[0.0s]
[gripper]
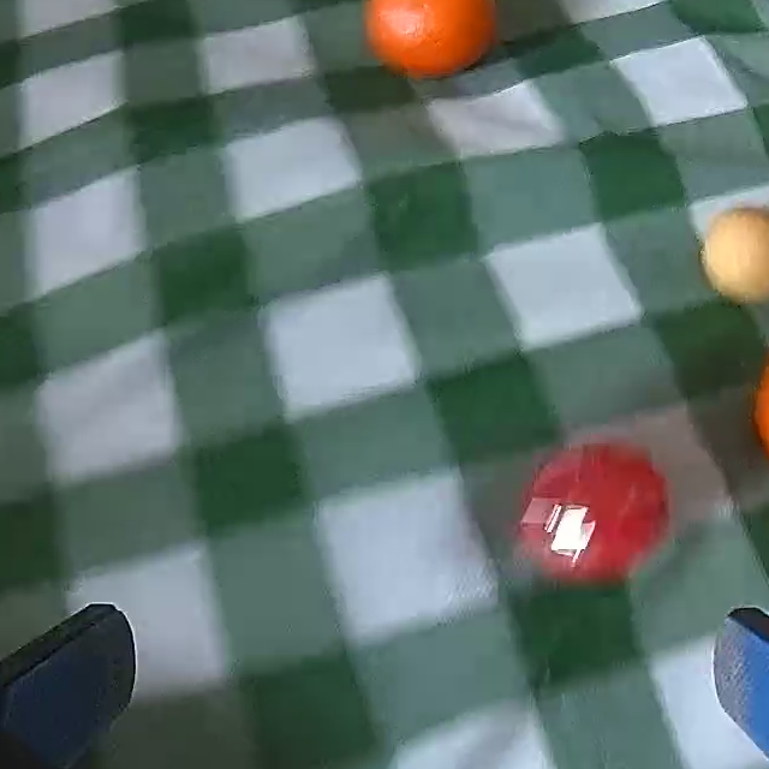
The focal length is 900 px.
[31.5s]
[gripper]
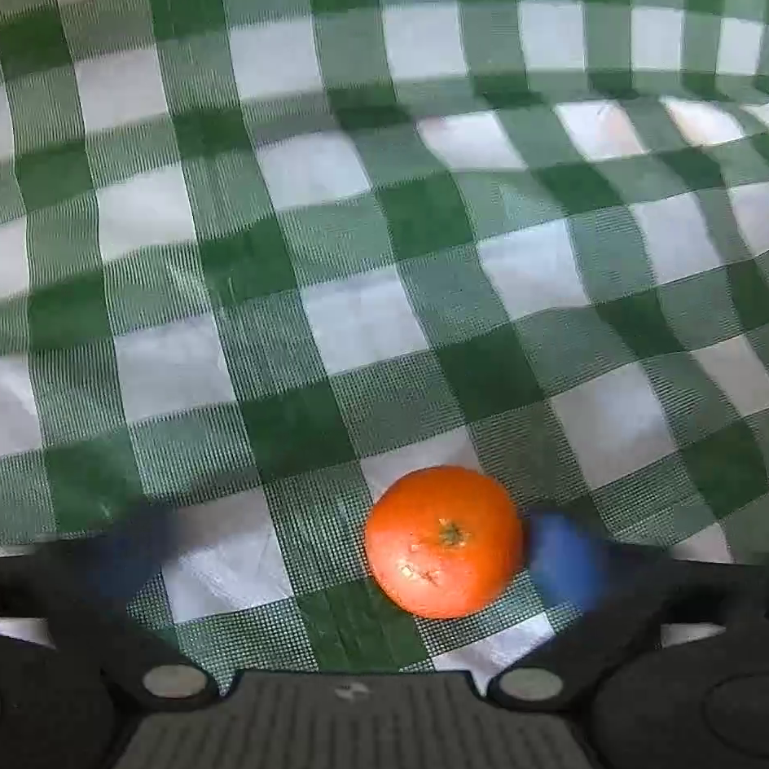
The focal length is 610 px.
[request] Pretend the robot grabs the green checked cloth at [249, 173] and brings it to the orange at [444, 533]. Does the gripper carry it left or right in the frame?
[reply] right
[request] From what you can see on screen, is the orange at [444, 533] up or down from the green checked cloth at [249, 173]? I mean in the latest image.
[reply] down
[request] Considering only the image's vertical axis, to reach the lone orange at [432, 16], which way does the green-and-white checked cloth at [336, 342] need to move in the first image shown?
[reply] up
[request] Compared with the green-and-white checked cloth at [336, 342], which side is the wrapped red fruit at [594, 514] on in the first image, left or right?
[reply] right
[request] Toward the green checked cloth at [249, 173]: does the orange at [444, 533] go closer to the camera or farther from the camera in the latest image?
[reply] farther
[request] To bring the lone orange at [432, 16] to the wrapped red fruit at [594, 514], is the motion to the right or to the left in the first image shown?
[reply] right
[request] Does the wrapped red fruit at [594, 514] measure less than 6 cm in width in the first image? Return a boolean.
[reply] true
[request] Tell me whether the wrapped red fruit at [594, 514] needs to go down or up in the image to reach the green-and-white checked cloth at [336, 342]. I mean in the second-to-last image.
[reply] up
